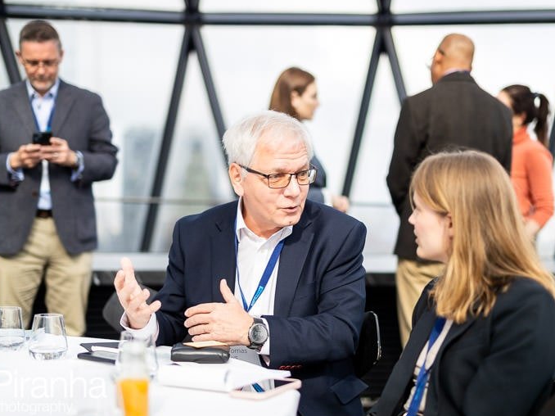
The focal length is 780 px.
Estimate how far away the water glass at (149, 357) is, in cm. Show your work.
Edge pixels: (117, 349), (157, 360)
Physical size: about 9.4 cm
Size in pixels = sqrt((157 - 117)^2 + (360 - 349)^2) = 41 px
Depth = focal length * physical size / size in pixels = 780 * 9.4 / 41 = 178.8 cm
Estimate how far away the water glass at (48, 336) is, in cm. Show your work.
Edge pixels: (48, 313), (47, 360)
Physical size: about 11.9 cm
Size in pixels = sqrt((48 - 47)^2 + (360 - 313)^2) = 47 px
Depth = focal length * physical size / size in pixels = 780 * 11.9 / 47 = 197.5 cm
